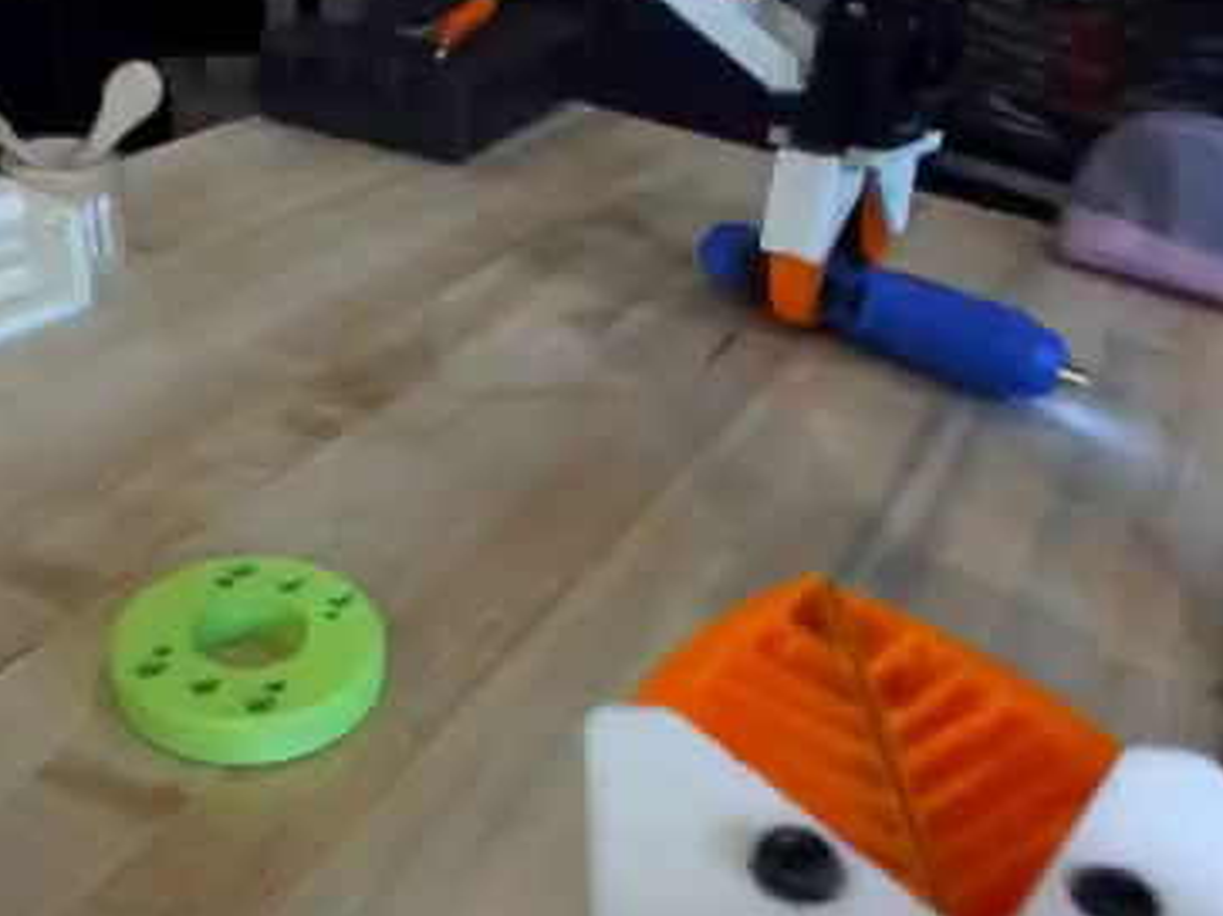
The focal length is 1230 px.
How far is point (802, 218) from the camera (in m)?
0.628
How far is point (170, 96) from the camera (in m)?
2.242
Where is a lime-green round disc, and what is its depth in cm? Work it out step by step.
Position in the image: (248, 640)
Edge pixels: (109, 660), (383, 660)
Size in the image = 383 - 109 = 274 px
Physical size ≈ 8.6 cm
Distance from the camera = focal length · physical size / size in the image = 1230 · 8.6 / 274 = 38.6 cm
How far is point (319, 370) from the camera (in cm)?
59.9
